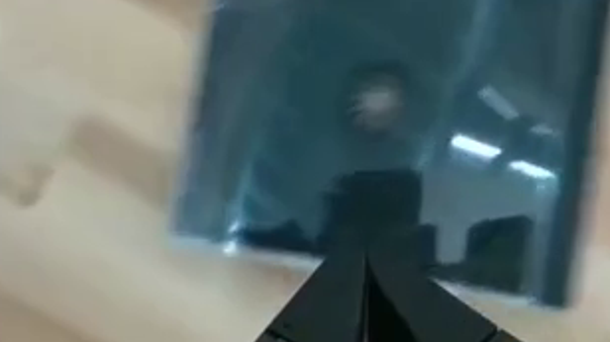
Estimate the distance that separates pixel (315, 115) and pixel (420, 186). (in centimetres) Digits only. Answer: 4.6
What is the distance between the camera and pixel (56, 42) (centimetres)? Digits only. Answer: 24.6
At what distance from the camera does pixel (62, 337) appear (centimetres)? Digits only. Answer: 24.2
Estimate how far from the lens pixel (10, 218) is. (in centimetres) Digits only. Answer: 24.6
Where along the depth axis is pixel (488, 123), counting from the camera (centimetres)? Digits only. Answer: 22.8
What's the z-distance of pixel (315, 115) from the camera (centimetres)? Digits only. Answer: 23.4
